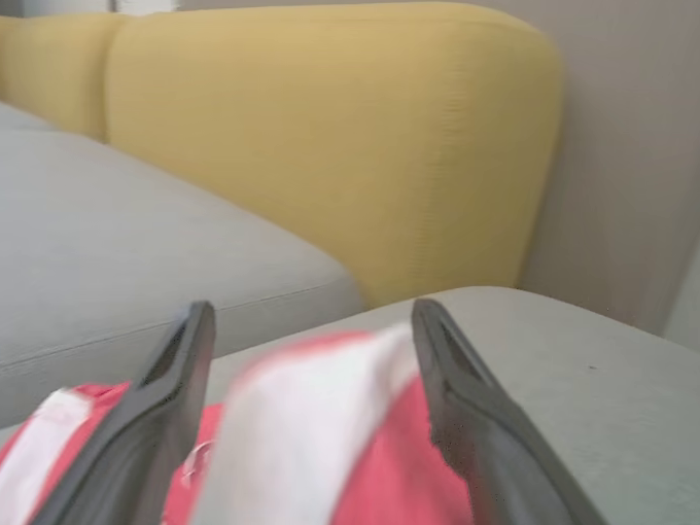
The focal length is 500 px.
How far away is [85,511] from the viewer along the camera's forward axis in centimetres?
5.8

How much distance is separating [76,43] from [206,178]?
2.591 feet

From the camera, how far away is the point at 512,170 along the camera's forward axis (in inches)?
29.38

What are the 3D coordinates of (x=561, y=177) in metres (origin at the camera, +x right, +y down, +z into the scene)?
(0.352, -0.141, 0.870)

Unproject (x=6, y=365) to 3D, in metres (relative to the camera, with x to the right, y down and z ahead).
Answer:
(-0.277, 0.084, 0.381)

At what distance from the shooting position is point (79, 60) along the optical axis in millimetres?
1397

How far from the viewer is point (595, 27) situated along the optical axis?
80.8 centimetres

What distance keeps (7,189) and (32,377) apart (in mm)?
430

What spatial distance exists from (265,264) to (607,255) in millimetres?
563

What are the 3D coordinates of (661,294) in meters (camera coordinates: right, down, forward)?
(0.530, 0.056, 0.890)

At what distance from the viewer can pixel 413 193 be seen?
0.664 meters

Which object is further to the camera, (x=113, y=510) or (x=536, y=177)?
(x=536, y=177)

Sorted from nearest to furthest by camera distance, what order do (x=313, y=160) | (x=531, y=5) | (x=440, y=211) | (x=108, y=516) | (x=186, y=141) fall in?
(x=108, y=516) → (x=440, y=211) → (x=313, y=160) → (x=531, y=5) → (x=186, y=141)

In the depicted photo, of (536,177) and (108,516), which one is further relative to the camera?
(536,177)

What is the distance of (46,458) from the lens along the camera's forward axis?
0.201m

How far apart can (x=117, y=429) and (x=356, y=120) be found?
26.08 inches

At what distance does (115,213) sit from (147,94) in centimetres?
60.6

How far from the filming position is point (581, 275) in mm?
870

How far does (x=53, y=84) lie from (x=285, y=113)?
4.102 ft

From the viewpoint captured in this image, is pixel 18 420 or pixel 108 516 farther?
pixel 18 420

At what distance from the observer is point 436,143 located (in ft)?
2.098

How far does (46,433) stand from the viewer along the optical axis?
0.211m

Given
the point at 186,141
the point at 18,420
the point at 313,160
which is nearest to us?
the point at 18,420
